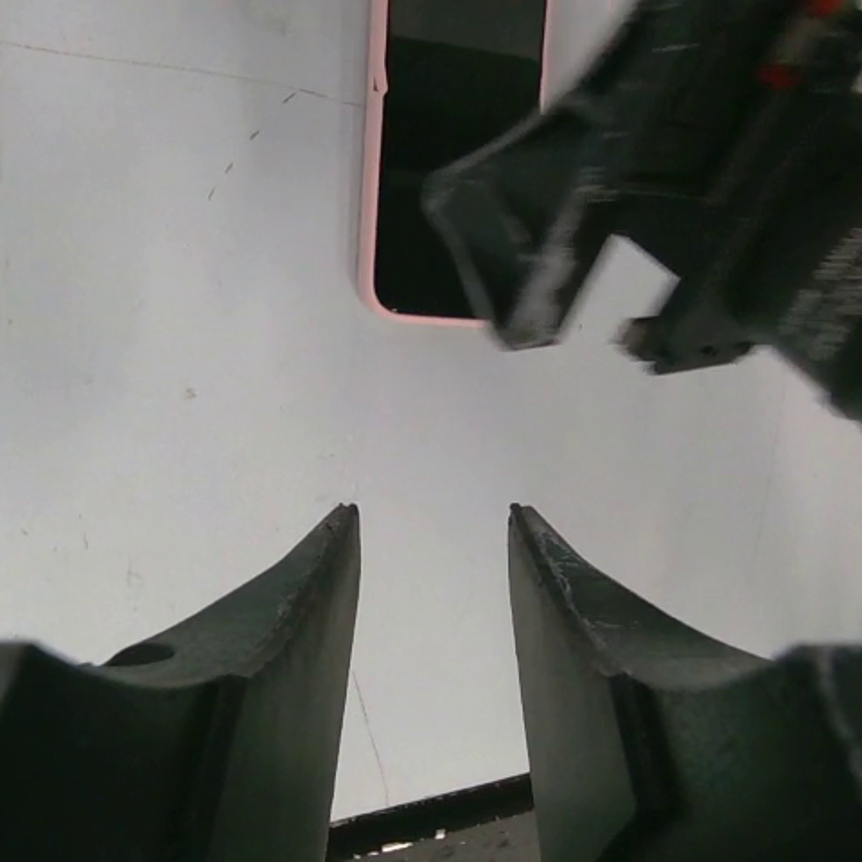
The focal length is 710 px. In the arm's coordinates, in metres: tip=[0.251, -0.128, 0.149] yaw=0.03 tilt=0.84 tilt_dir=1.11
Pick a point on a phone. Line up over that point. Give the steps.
Phone: at (455, 63)
Where the gripper would land: (264, 419)
Error right in the picture ≈ 0.076 m
Error up in the picture ≈ 0.134 m
Picture right, in the arm's axes = (cos(yaw), sin(yaw)) = (cos(0.03), sin(0.03)) = (1.000, 0.030)
Picture up, in the arm's axes = (-sin(yaw), cos(yaw)) = (-0.030, 1.000)
Move = error right × picture right + error up × picture up = 0.076 × (1.000, 0.030) + 0.134 × (-0.030, 1.000) = (0.072, 0.136) m
Goal = tip + move = (0.251, -0.128) + (0.072, 0.136) = (0.323, 0.008) m
Length of the move = √(0.072² + 0.136²) = 0.154 m
Already lined up (within 0.02 m)? 0.154 ≥ 0.02, so no
